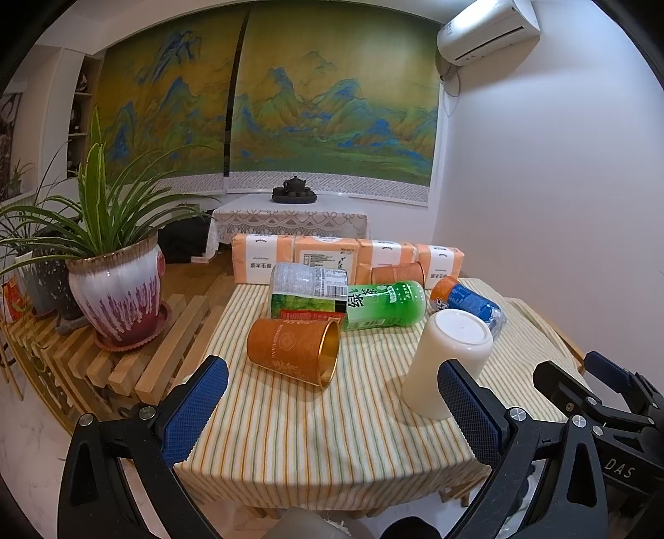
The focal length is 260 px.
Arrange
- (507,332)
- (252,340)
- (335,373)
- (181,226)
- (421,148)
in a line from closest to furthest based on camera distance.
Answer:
(252,340)
(335,373)
(507,332)
(181,226)
(421,148)

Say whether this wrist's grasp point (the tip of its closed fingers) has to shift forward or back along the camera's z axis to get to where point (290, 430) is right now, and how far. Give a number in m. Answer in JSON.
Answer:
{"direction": "forward", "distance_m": 0.076}

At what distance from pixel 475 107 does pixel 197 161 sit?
6.529 feet

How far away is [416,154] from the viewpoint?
1667mm

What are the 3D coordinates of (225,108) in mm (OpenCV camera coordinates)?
(-765, -1238, 1393)

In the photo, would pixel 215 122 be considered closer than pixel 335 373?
No

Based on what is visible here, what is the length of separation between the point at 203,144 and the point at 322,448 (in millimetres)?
1963

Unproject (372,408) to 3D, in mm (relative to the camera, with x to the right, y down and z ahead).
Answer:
(40, 131, 240)

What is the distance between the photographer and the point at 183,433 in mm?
63

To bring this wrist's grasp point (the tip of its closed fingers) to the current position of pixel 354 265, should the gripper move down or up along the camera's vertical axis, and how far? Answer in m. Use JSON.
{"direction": "up", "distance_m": 0.065}

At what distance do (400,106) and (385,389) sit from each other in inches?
75.45

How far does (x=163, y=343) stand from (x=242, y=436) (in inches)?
8.62

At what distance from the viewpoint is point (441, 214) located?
1.810 meters

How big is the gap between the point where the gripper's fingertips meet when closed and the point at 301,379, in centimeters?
13.1

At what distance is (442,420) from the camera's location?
0.734 ft

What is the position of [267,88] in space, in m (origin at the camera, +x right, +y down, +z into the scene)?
(-0.466, -1.365, 1.371)

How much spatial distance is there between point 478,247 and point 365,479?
1.521 m

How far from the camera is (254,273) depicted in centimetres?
45.4

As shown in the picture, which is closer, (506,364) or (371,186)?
(506,364)

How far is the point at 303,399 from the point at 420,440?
0.413ft

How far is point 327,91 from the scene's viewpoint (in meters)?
1.423

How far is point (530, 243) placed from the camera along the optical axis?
92.5 centimetres

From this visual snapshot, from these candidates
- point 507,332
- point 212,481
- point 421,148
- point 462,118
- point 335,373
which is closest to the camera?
point 212,481

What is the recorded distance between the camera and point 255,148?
157.0 centimetres

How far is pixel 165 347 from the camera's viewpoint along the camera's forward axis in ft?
1.018

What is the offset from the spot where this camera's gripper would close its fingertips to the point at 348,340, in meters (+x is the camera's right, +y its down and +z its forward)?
(0.022, 0.045, 0.211)
